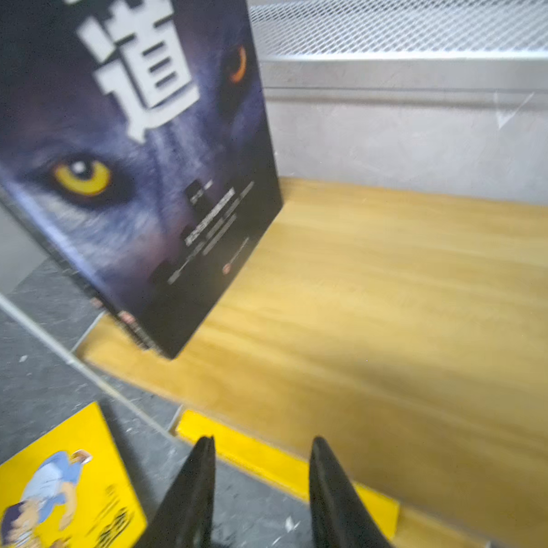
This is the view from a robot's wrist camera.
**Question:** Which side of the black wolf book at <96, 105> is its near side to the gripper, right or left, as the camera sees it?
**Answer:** right

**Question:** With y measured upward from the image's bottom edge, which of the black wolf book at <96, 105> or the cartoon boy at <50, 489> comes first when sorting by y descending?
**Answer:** the black wolf book

